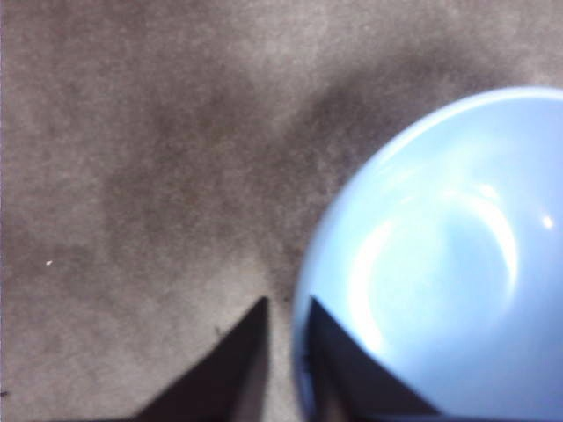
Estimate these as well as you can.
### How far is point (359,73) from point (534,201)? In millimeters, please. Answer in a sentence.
A string stretched from point (359,73) to point (534,201) would measure 81 millimeters.

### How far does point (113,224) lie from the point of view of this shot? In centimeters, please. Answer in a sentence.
In camera coordinates, point (113,224) has a depth of 14 centimeters.

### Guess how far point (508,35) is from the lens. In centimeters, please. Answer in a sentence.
Relative to the camera, point (508,35) sits at a depth of 17 centimeters.

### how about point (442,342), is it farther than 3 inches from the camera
yes

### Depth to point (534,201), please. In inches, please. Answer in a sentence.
From the viewpoint of this photo, point (534,201) is 6 inches away.

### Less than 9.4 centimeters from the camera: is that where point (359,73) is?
no

